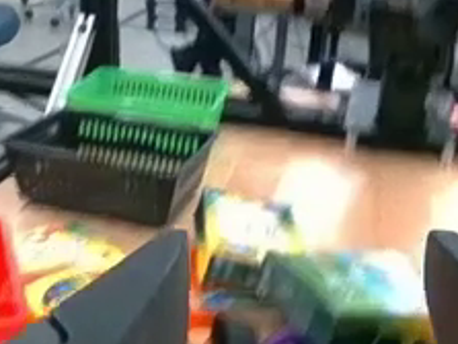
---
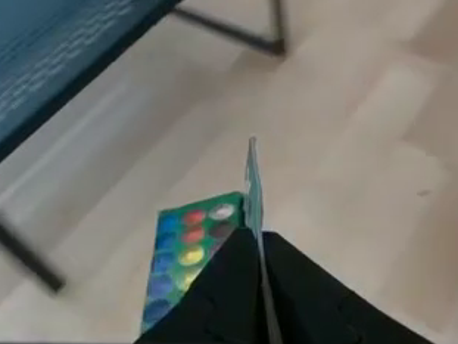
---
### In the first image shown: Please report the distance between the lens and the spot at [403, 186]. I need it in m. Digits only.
0.640

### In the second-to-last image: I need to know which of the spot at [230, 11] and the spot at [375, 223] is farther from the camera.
spot at [230, 11]

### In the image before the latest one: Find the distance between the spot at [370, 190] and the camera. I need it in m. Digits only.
0.630

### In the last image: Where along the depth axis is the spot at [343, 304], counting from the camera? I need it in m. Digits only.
0.071

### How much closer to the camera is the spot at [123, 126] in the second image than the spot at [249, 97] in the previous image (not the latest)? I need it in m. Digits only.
0.303

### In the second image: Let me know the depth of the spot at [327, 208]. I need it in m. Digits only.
0.397

